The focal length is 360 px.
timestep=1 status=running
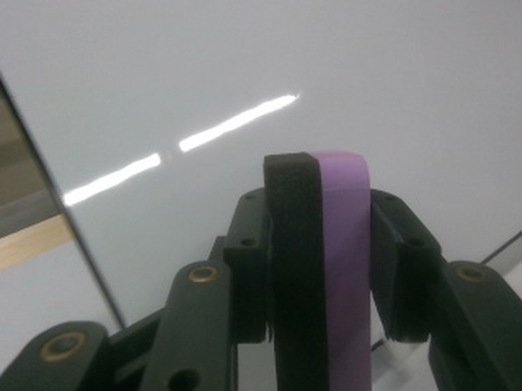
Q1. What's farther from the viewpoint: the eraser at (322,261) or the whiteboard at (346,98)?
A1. The whiteboard.

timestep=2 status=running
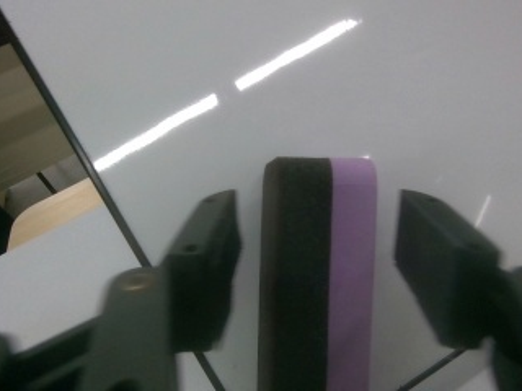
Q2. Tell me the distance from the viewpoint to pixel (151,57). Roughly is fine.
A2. 14 centimeters.

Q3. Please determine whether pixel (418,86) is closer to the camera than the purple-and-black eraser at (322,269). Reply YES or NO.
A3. NO.

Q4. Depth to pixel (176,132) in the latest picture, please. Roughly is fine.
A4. 14 centimeters.

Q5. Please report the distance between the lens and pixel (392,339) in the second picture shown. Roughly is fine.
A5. 15 centimeters.

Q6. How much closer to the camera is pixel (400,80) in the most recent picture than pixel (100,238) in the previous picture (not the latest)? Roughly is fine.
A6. 3 centimeters.

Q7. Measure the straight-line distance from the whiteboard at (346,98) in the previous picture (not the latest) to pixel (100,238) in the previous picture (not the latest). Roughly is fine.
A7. 16 centimeters.

